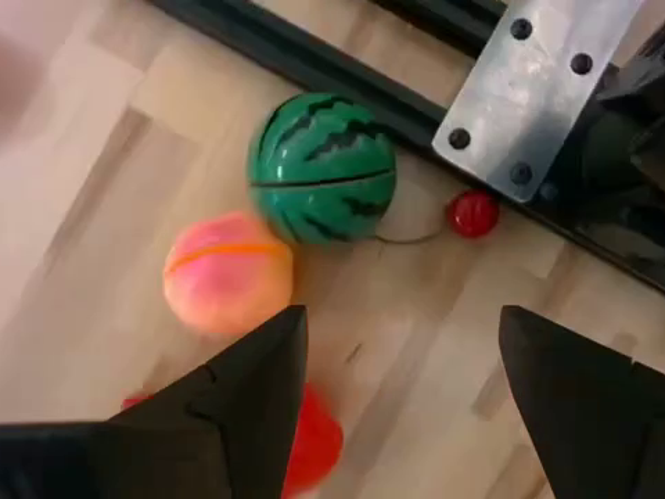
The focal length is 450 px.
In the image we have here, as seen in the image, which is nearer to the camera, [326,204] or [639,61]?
[639,61]

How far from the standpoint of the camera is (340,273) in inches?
8.70

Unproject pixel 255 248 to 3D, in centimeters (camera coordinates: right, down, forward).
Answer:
(-3.1, 0.0, 18.8)

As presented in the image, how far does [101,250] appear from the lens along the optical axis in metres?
0.23

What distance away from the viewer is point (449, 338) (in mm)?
216

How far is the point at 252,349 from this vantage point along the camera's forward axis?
82mm

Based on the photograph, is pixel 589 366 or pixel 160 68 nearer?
pixel 589 366

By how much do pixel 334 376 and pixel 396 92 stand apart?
0.447ft

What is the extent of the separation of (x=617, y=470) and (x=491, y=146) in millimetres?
149

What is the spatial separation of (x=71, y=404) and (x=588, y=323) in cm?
25.8

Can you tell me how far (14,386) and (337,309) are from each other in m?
0.17

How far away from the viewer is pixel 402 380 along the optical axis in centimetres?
21.9

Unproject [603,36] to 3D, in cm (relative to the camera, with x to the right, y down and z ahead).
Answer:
(11.6, -9.2, 18.3)

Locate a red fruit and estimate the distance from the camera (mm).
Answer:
(313, 437), 190 mm

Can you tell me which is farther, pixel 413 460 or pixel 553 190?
pixel 413 460

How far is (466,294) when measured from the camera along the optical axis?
0.706ft

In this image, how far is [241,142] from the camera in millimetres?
225

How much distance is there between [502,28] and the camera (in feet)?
0.62
